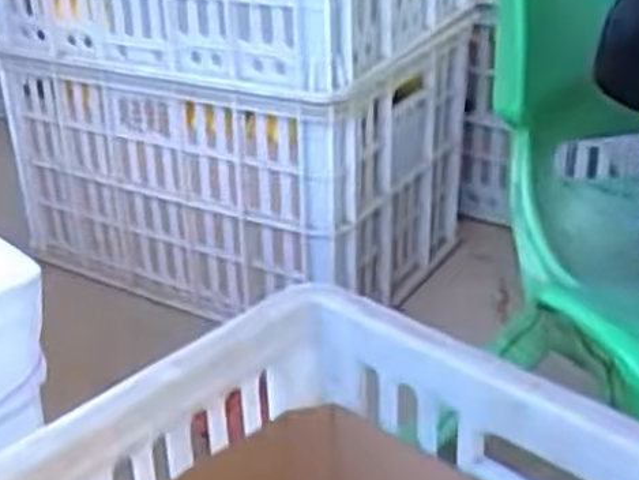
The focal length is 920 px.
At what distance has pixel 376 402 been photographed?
52.8cm

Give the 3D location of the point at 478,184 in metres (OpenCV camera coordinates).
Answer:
(0.212, -0.076, 1.303)

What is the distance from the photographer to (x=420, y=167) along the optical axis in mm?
1081

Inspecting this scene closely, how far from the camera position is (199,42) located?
92.5 centimetres

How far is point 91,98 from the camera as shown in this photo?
3.408 ft

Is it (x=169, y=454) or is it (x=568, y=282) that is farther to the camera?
(x=568, y=282)

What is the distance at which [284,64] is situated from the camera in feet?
2.904

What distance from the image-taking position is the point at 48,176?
1127 mm

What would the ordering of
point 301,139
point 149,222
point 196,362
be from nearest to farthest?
1. point 196,362
2. point 301,139
3. point 149,222

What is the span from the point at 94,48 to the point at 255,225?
0.893 ft

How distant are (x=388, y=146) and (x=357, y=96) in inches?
4.60

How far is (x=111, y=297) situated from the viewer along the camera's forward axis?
1163 mm

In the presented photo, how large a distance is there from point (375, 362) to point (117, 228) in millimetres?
655

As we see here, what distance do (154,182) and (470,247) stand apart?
434mm

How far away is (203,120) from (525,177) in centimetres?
37.7

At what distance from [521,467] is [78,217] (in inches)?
30.32

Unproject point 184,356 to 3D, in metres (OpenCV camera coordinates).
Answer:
(-0.071, 0.061, 0.483)

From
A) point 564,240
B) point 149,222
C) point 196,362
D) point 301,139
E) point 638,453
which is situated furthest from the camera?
point 149,222

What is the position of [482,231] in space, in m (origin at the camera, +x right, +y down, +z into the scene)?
(0.209, -0.013, 1.258)

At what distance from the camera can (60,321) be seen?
121.1 cm

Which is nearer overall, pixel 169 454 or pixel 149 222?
pixel 169 454

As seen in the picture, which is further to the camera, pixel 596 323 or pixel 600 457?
pixel 596 323

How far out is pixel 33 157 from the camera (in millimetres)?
1135
